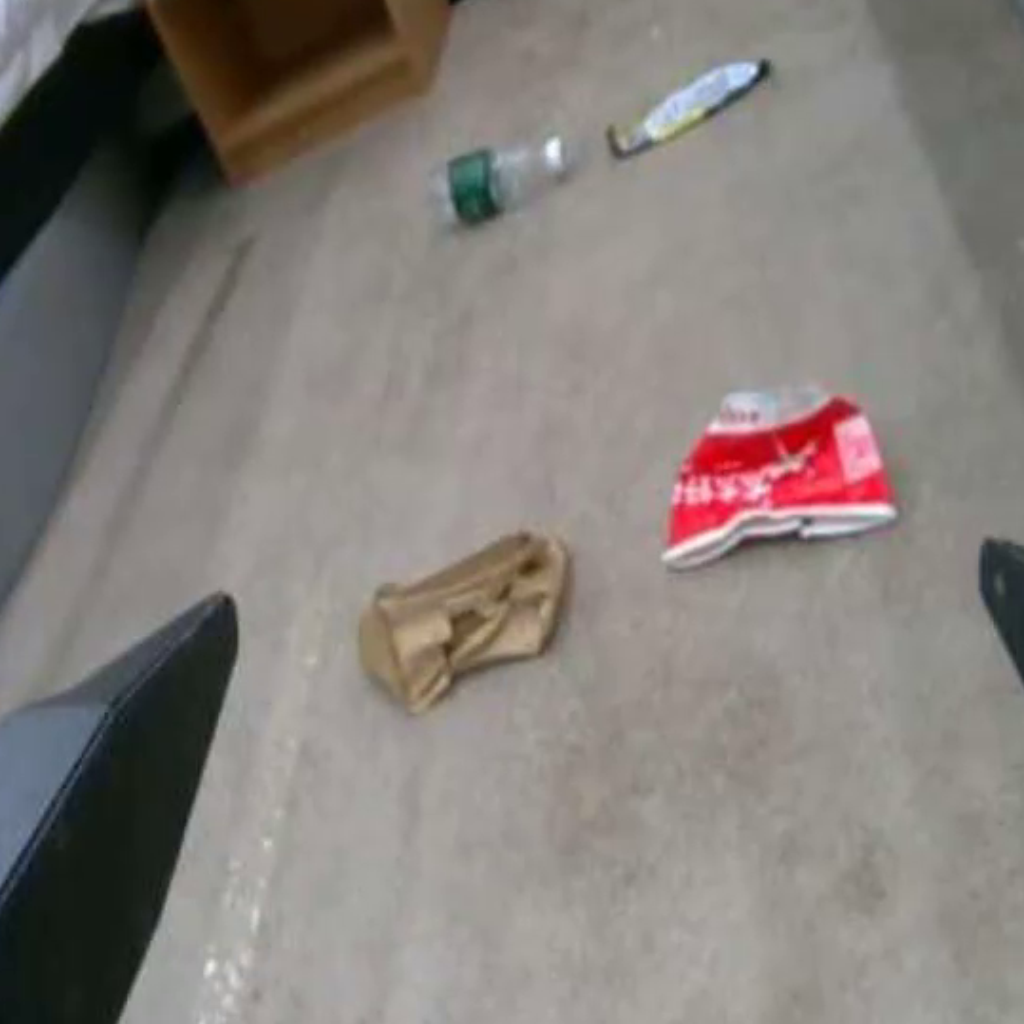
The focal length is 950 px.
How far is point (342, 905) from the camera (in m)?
0.650
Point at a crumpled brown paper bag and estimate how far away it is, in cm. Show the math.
Position in the image: (464, 620)
Endpoints: (363, 668), (571, 566)
Apparent size = √((571 − 363)² + (668 − 566)²) = 232 px
Physical size ≈ 18.0 cm
Distance = focal length × physical size / apparent size = 950 × 18.0 / 232 = 73.7 cm
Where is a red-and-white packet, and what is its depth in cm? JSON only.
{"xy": [776, 475], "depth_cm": 69.4}
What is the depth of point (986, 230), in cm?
79.5
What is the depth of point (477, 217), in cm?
120.2
